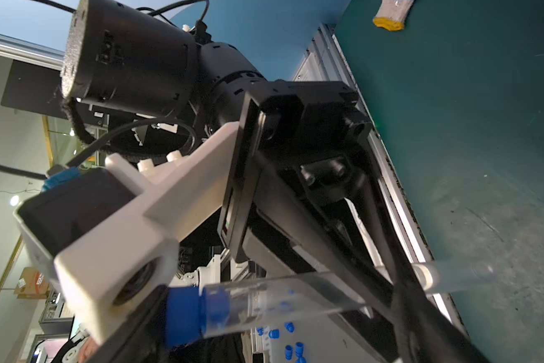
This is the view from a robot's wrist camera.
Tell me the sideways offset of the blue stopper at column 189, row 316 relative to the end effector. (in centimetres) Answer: left: 3.0
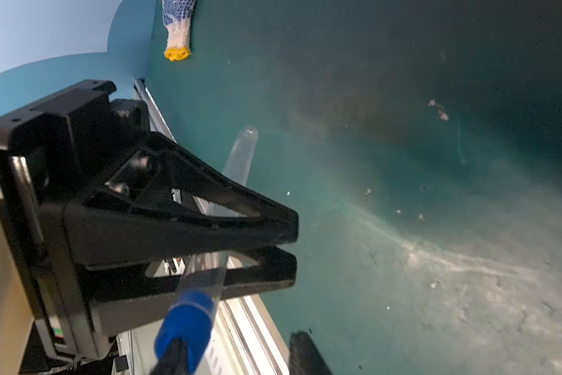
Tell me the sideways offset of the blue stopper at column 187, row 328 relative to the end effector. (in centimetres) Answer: left: 1.4
